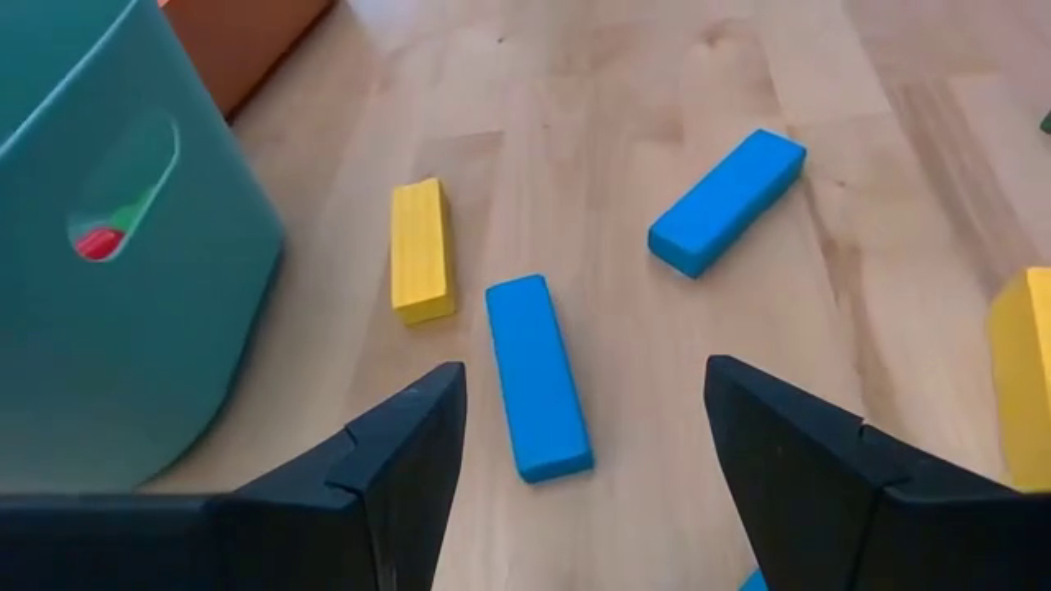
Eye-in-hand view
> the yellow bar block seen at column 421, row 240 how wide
0.026 metres
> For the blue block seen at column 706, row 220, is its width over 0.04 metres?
no
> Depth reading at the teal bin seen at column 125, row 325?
0.168 metres
